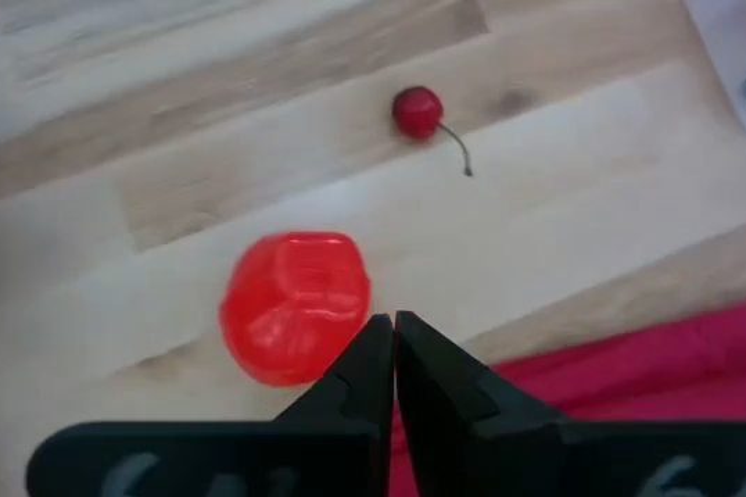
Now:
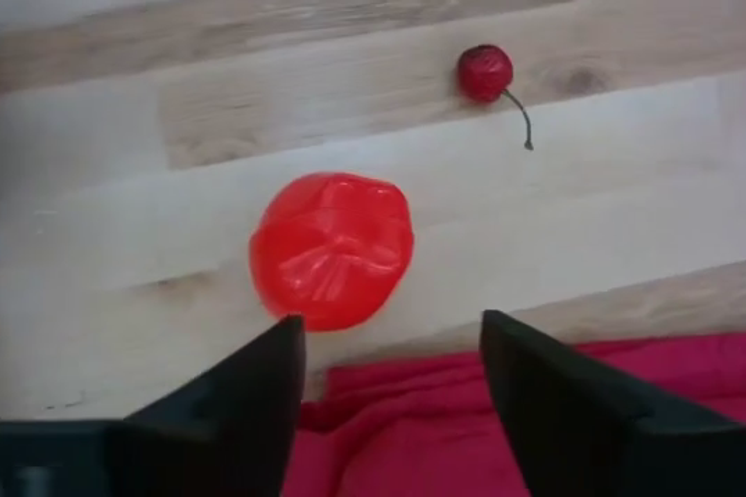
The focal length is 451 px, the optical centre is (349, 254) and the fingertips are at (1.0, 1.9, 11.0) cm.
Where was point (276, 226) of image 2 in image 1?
[239, 292]
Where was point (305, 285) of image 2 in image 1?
[276, 342]
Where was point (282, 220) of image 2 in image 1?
[243, 285]
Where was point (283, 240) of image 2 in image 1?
[247, 304]
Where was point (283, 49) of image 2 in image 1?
[228, 122]
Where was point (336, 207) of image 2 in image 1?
[289, 266]
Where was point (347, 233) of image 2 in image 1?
[303, 288]
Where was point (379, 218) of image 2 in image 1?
[331, 269]
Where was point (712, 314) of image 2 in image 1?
[684, 299]
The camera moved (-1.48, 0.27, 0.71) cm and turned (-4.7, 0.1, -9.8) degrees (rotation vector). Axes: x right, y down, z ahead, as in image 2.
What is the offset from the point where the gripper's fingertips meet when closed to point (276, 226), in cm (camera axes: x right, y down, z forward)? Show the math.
Match in image 1: (239, 292)
Lens distortion: small
Corrected for the turn = (239, 292) rotated by (4.7, -0.1, 9.8) degrees = (237, 236)
Disparity in x = 237 - 276 = -39 px
Pixels from centre = 237 - 349 = -112 px
Depth = (focal length × move right - pixels from centre × move ahead) / disparity = (451 × (-1.48) - (-112) × 0.71) / (-39) = (-667.48 - (-79.52)) / (-39) = -587.96 / (-39) = 15.1 cm
Right of the camera = (x - centre x) × depth / focal length = (276 - 349) × 15.1 / 451 = -2.4 cm
Down from the camera = (y - centre y) × depth / focal length = (226 - 254) × 15.1 / 451 = -0.9 cm
From the fingertips = (right, down, depth) - fingertips = (-2.4, -0.9, 15.1) - (1.0, 1.9, 11.0) = (-3.4, -2.8, 4.1) cm
Between the fingers? no
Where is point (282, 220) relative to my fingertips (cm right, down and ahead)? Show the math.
Match in image 1: (243, 285)
Lens distortion: small
Corrected for the turn = (243, 285) rotated by (4.7, -0.1, 9.8) degrees = (242, 230)
Disparity in x = 242 - 282 = -40 px
Pixels from centre = 242 - 349 = -107 px
Depth = (focal length × move right - pixels from centre × move ahead) / disparity = (451 × (-1.48) - (-107) × 0.71) / (-40) = (-667.48 - (-75.97)) / (-40) = -591.51 / (-40) = 14.8 cm
Right of the camera = (x - centre x) × depth / focal length = (282 - 349) × 14.8 / 451 = -2.2 cm
Down from the camera = (y - centre y) × depth / focal length = (220 - 254) × 14.8 / 451 = -1.1 cm
From the fingertips = (right, down, depth) - fingertips = (-2.2, -1.1, 14.8) - (1.0, 1.9, 11.0) = (-3.2, -3.0, 3.8) cm
Between the fingers? no
